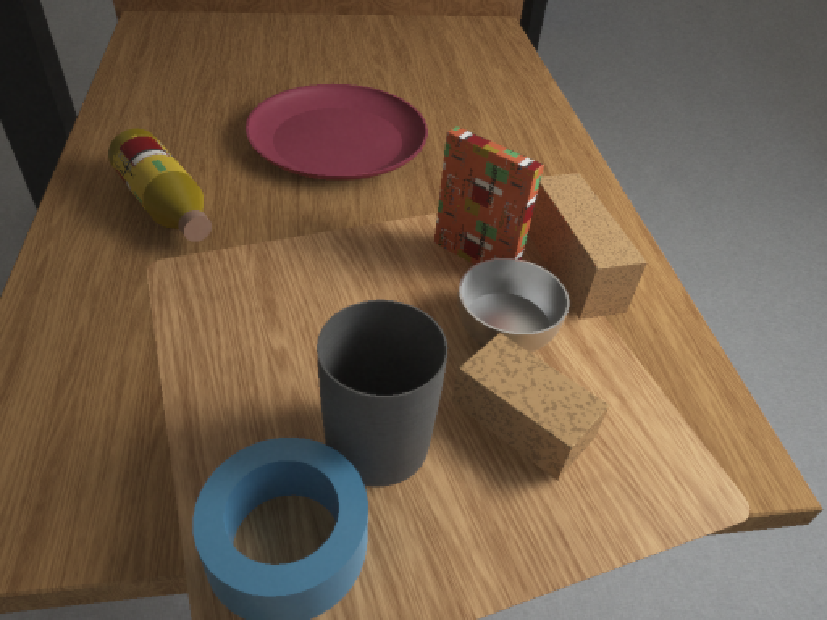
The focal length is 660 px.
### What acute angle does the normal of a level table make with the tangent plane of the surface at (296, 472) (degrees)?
0

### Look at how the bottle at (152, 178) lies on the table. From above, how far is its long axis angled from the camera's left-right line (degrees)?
53

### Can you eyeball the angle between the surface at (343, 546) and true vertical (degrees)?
90

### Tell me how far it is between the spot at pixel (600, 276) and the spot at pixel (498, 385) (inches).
6.6

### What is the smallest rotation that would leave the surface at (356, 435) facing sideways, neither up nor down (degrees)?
1

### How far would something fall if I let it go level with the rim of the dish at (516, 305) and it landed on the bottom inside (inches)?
1.5

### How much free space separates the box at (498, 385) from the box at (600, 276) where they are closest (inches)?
4.4

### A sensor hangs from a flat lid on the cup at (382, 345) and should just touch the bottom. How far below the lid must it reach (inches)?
4.5

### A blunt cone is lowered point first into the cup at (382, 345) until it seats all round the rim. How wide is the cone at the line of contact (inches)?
3.5

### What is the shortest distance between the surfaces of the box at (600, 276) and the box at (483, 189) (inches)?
1.5

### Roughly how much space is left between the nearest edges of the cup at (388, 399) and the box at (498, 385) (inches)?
1.2

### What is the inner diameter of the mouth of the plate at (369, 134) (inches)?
8.9

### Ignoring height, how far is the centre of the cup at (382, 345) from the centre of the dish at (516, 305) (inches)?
7.2

